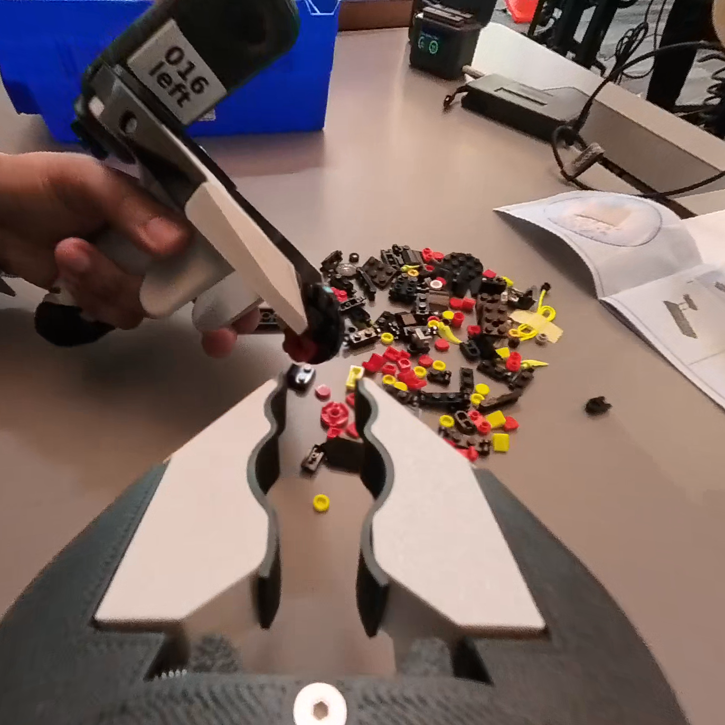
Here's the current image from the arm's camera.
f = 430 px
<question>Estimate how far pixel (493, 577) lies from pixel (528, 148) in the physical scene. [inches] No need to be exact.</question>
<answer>20 inches</answer>
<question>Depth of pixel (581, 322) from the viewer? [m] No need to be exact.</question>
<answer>0.32 metres</answer>
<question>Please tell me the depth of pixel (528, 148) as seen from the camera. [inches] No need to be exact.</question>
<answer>20 inches</answer>
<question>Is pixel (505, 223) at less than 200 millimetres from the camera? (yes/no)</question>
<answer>no</answer>
